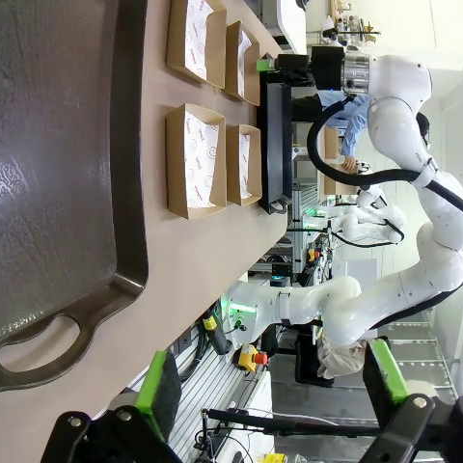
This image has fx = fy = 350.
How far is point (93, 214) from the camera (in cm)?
28.8
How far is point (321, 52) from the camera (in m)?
0.610
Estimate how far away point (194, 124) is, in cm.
47.8
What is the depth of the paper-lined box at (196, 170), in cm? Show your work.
True size ≈ 15.7 cm
Opposite edges: (195, 105), (197, 218)
Size in pixels = √((197 - 195)² + (218 - 105)²) = 113 px
Depth = focal length × true size / size in pixels = 350 × 15.7 / 113 = 48.6 cm
